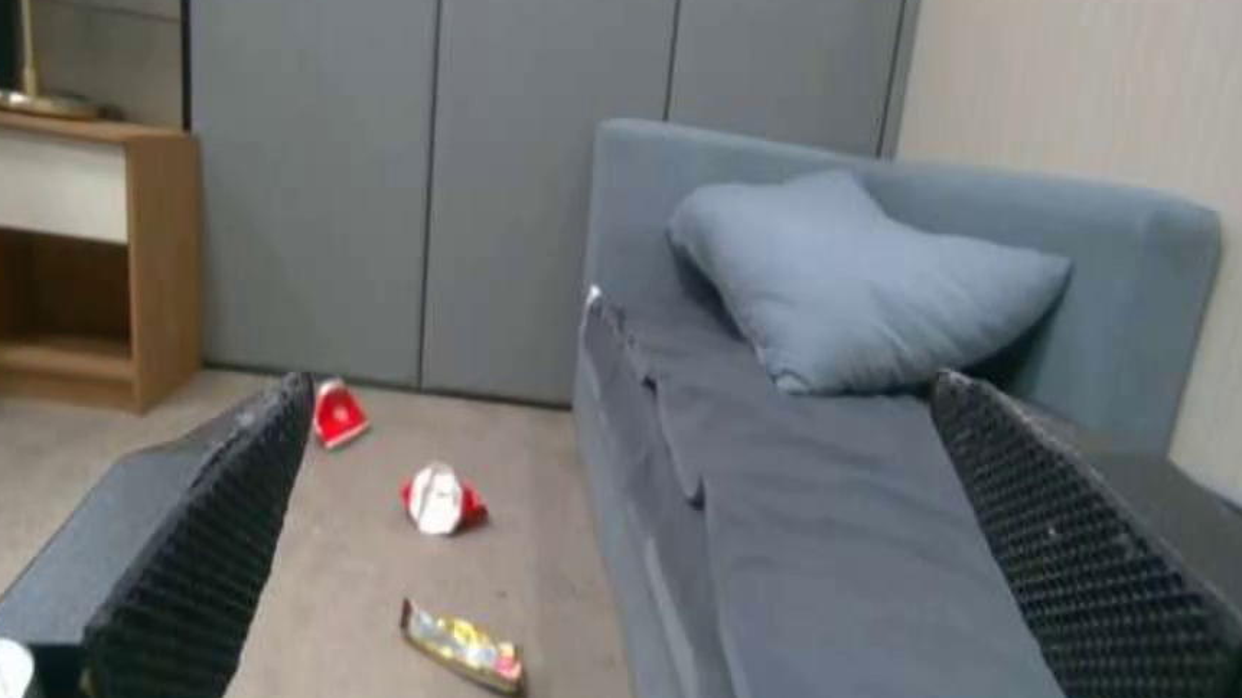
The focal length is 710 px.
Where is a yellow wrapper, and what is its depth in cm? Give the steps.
Location: (494, 662)
Edge pixels: (401, 616), (524, 677)
Span in pixels = sqrt((524 - 401)^2 + (677 - 616)^2) = 137 px
Physical span ≈ 17.8 cm
Distance = focal length * physical span / span in pixels = 710 * 17.8 / 137 = 92.2 cm
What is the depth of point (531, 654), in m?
0.999
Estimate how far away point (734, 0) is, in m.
1.768
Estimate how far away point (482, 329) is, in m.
1.900
